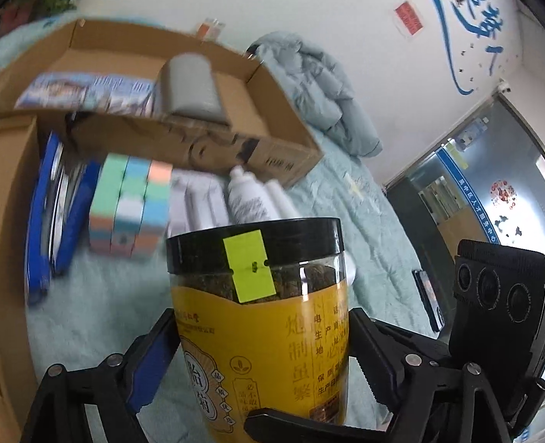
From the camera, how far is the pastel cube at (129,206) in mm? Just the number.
148

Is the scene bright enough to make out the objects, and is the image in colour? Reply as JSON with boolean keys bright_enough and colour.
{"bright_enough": true, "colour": true}

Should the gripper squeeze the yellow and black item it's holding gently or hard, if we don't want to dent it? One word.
Gently

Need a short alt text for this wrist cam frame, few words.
Gripper holding yellow-and-black item over cluttered bed

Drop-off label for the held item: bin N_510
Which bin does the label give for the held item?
bin N_510

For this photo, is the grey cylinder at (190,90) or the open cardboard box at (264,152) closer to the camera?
grey cylinder

